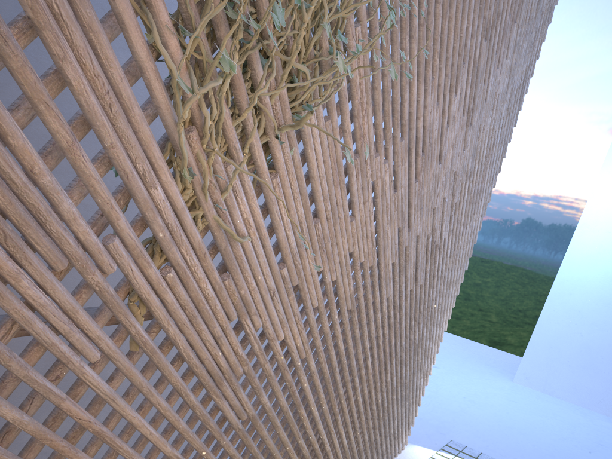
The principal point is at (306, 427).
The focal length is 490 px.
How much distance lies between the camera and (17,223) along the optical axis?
0.84 meters

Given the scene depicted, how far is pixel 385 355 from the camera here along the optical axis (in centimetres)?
318

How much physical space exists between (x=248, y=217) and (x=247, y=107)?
0.27m

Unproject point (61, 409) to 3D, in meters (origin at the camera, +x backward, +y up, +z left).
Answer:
(-1.07, 0.04, 0.53)

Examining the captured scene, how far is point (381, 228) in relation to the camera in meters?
2.26

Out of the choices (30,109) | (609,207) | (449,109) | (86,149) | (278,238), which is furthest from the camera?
(609,207)

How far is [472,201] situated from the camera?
3.67m

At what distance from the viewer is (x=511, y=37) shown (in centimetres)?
292

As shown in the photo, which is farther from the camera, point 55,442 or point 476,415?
point 476,415

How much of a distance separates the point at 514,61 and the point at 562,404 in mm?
5941

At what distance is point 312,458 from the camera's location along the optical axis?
2865 millimetres

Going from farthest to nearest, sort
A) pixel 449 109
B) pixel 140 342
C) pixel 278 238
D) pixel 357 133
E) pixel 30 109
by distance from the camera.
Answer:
1. pixel 449 109
2. pixel 357 133
3. pixel 278 238
4. pixel 140 342
5. pixel 30 109

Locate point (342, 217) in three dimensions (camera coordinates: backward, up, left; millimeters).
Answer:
(-1873, 800, -138)

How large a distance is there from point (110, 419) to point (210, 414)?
458 millimetres

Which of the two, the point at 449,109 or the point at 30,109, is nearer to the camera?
the point at 30,109

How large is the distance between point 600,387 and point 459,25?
7.10 m

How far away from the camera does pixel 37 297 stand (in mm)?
910

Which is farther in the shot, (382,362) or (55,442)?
(382,362)

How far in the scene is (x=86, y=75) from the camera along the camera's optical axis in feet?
2.79

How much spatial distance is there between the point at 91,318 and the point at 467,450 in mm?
4879

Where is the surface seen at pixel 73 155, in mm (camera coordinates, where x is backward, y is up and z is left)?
(-874, 483, 414)

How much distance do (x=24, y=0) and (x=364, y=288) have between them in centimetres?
195

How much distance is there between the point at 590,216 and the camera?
7.44m
